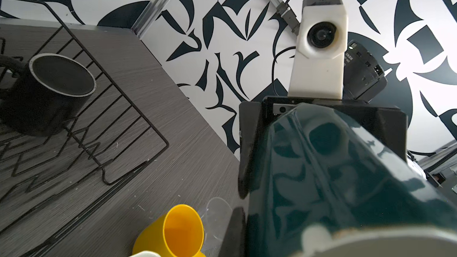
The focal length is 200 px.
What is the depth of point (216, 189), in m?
0.608
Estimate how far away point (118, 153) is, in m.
0.435
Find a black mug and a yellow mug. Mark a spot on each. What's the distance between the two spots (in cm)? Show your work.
Black mug: at (52, 88), depth ≈ 28.0 cm
Yellow mug: at (180, 243), depth ≈ 36.9 cm
Offset in the image plane ≈ 30.1 cm
Depth offset = 36.9 - 28.0 = 8.9 cm
Total distance = sqrt(offset in the image plane^2 + depth offset^2) = sqrt(30.1^2 + 8.9^2) = 31.4 cm
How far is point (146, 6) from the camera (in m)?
0.754
